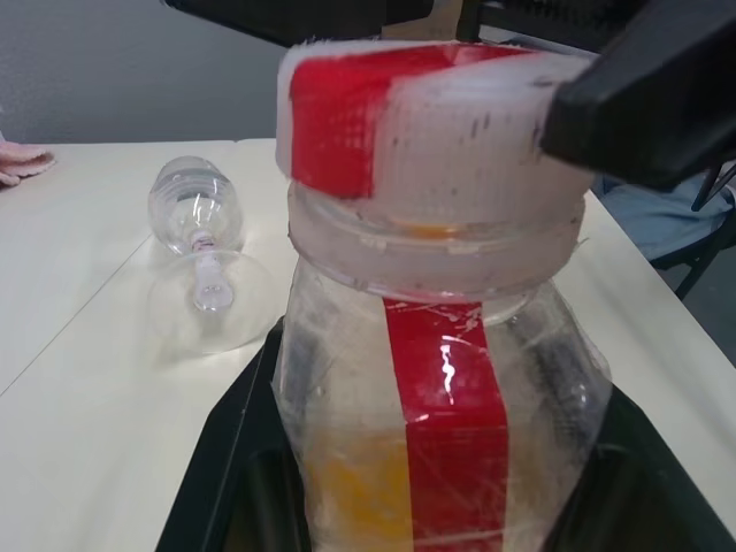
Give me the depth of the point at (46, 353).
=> 28.4 centimeters.
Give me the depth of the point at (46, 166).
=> 56.1 centimeters.
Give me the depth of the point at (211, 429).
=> 6.3 centimeters.
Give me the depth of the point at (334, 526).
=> 6.2 centimeters.
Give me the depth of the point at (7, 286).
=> 34.8 centimeters.
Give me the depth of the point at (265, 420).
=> 6.2 centimeters.
